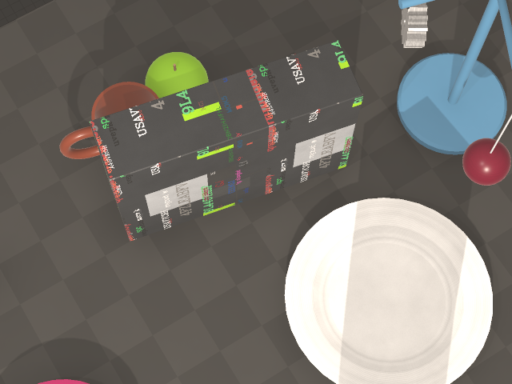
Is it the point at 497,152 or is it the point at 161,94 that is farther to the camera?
the point at 161,94

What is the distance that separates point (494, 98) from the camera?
102.5cm

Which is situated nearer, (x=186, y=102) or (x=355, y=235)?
(x=186, y=102)

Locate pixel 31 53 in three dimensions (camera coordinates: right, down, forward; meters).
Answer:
(-0.230, -0.142, 1.053)

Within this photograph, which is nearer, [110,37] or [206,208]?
[206,208]

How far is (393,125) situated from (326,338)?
23.1 cm

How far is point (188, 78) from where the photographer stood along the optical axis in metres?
0.984

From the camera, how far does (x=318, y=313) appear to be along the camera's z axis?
37.39 inches

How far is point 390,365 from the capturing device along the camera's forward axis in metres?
0.935

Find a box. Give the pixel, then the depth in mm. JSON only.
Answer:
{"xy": [230, 139], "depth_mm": 848}

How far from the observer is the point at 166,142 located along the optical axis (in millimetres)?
846

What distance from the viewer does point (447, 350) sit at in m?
0.937

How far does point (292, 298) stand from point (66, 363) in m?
0.215

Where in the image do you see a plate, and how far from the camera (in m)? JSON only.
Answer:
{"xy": [388, 295], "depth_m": 0.962}

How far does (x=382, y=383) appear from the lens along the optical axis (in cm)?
92.3

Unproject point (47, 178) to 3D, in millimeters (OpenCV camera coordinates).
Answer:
(-204, -14, 1004)

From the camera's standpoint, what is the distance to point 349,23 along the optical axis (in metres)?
1.070

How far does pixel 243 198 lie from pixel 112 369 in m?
0.202

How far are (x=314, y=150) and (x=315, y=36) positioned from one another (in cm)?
17.5
